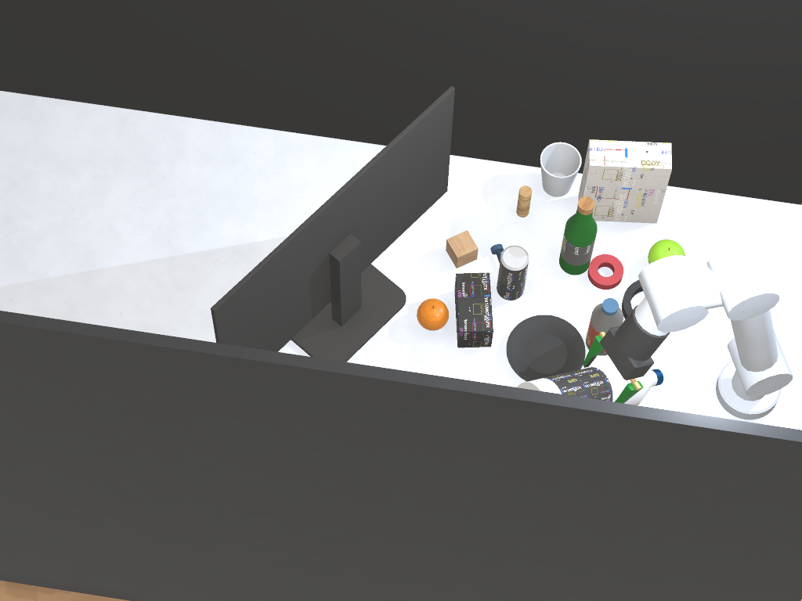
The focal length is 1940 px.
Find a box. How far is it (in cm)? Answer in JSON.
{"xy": [473, 310], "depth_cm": 363.4}
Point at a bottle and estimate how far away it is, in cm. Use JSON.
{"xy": [579, 239], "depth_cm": 362.2}
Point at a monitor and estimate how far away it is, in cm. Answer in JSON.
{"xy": [339, 251], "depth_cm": 344.9}
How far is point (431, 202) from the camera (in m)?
3.703
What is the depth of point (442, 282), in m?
3.738
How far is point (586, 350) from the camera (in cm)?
367.9
